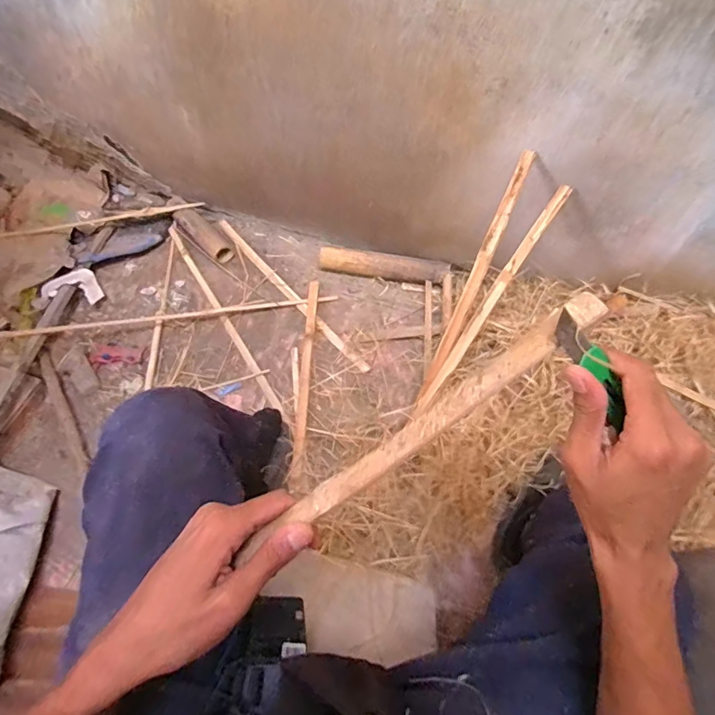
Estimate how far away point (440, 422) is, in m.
0.321
